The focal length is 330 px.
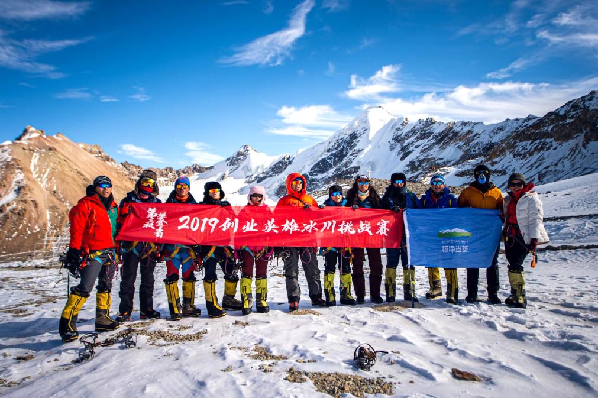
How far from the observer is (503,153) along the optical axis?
73.2 metres

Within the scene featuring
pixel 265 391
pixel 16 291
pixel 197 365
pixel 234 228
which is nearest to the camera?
pixel 265 391

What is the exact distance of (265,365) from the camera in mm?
3486

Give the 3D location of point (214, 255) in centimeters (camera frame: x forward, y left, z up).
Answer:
(585, 152, -102)

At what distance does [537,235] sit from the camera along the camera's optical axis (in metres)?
5.45

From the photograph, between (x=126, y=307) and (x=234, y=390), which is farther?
(x=126, y=307)

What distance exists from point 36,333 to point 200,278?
576 centimetres

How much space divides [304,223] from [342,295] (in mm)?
1566

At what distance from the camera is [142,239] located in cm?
566

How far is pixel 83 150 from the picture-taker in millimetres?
64188

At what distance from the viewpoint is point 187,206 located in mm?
6008

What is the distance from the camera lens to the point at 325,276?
20.1 ft

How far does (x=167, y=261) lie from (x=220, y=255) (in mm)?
907

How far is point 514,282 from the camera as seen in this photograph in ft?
18.5

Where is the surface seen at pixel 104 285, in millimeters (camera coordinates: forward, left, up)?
(5027, 2992, -1341)

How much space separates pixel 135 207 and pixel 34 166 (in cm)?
4698

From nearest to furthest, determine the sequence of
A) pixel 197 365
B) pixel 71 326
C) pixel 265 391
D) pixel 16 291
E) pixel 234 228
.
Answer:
pixel 265 391 → pixel 197 365 → pixel 71 326 → pixel 234 228 → pixel 16 291

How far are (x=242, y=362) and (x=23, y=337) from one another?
3912 mm

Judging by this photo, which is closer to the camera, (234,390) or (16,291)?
(234,390)

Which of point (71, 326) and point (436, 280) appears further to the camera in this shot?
point (436, 280)

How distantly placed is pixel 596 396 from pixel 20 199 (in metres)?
44.8

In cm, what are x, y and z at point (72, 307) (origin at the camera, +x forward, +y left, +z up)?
(471, 327, -156)

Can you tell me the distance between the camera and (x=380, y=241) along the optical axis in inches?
257
